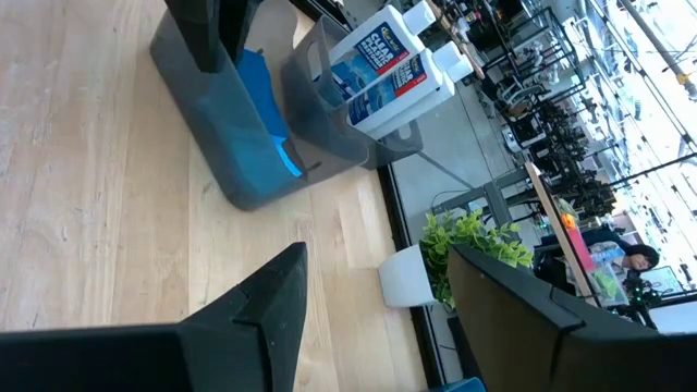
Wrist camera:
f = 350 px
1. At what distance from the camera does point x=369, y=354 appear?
approximately 14.5 inches
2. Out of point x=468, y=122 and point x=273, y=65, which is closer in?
point x=273, y=65
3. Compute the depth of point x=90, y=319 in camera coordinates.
approximately 7.8 inches
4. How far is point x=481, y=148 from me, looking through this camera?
approximately 179.1 inches
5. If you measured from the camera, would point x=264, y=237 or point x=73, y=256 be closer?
point x=73, y=256
